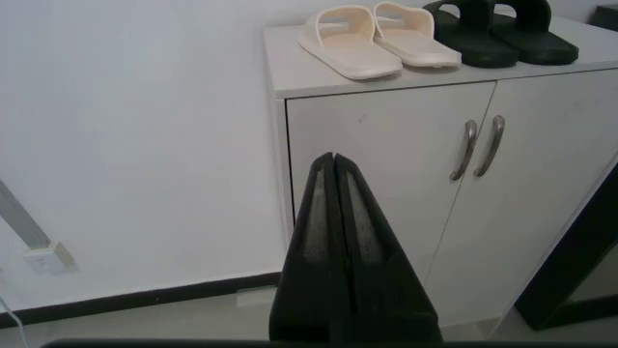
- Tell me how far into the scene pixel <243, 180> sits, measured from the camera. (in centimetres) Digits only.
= 76.3
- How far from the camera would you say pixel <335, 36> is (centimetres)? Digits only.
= 41.4
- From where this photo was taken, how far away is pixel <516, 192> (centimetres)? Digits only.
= 51.6
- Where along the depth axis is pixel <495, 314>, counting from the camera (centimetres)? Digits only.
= 81.5
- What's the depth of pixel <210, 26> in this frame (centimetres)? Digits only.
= 56.4
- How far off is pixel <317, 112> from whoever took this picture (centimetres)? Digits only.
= 35.6
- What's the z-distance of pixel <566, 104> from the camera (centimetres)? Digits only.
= 42.2
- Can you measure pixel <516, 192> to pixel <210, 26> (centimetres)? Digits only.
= 60.1
